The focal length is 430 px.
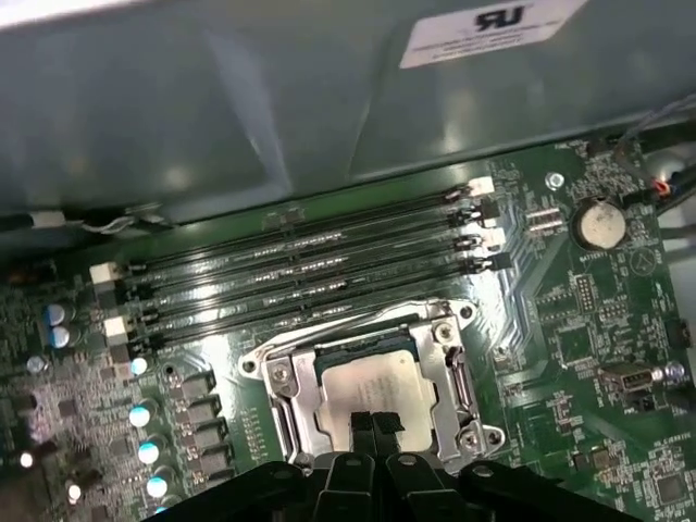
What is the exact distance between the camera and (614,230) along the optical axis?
184 mm

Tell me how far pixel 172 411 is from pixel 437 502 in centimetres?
12.6

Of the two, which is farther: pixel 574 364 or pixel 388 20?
pixel 574 364

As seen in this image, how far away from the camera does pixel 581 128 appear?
181 millimetres

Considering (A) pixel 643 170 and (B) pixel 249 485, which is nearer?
(B) pixel 249 485

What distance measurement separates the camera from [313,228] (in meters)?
0.179

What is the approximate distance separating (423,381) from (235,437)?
0.081m

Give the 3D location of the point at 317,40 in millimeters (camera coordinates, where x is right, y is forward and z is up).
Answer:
(-4, 65, 34)

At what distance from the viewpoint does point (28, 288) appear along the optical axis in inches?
6.80

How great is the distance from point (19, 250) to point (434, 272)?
0.518 feet

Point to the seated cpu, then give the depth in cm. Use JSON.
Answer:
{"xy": [364, 395], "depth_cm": 17.4}

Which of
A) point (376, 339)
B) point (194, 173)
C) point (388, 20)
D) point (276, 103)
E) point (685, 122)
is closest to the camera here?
point (388, 20)

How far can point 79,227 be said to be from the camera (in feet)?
0.488

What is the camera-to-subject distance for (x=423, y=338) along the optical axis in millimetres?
177

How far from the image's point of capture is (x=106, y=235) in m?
0.166

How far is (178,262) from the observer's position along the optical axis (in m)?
0.175

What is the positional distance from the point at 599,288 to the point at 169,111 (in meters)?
0.186

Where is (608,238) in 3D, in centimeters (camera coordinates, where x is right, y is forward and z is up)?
(11.3, 18.3, 1.2)
